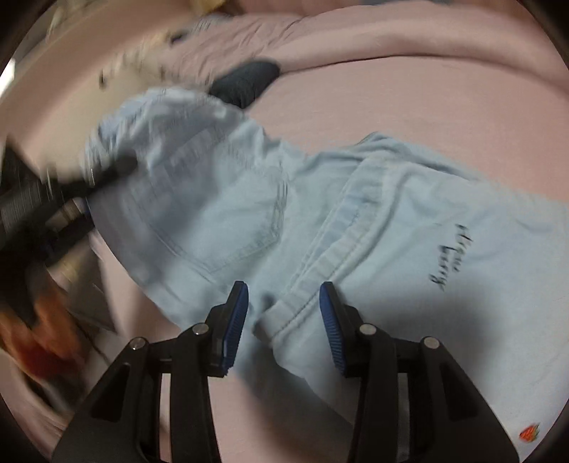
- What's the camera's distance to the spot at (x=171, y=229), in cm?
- It's about 15.8 cm away.
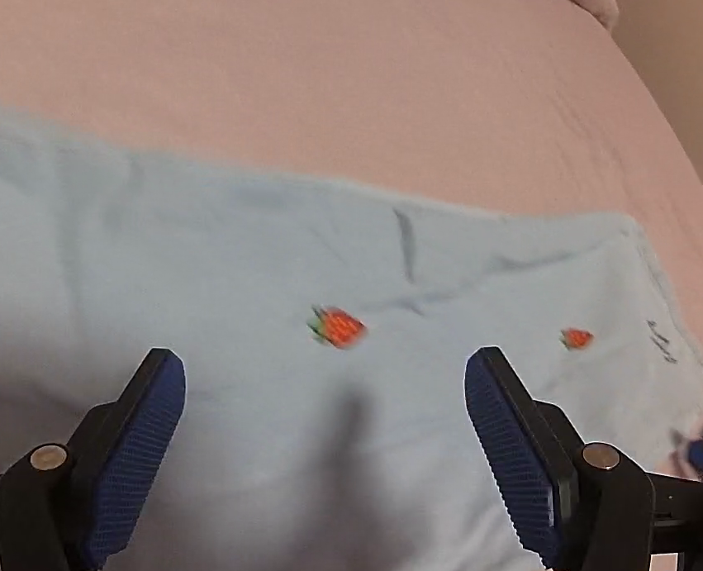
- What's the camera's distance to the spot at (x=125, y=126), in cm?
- It's about 18.8 cm away.
